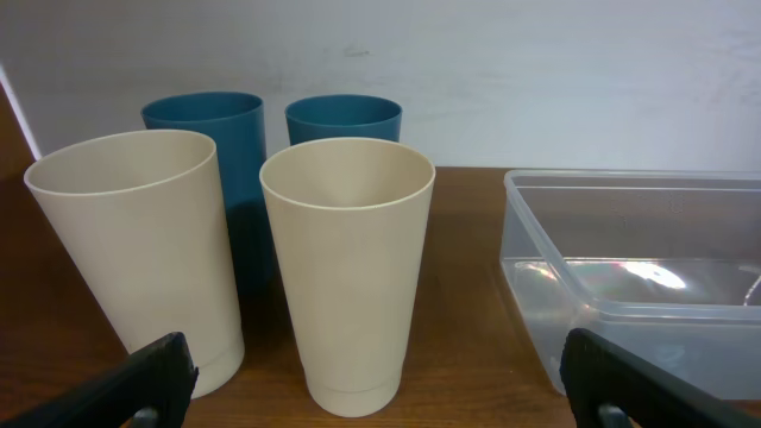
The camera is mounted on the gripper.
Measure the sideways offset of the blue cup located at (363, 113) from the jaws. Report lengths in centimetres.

Around 1.6 centimetres left.

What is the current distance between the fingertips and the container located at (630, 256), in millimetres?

It's 420 millimetres.

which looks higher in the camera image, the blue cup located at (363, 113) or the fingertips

In the camera image, the blue cup located at (363, 113) appears higher than the fingertips.

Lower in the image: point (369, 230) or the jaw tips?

In the image, the jaw tips appear lower than point (369, 230).

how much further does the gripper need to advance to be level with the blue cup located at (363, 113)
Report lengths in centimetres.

Something like 26.6 centimetres.

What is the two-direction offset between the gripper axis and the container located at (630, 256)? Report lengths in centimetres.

It's 27.0 centimetres right and 15.1 centimetres down.

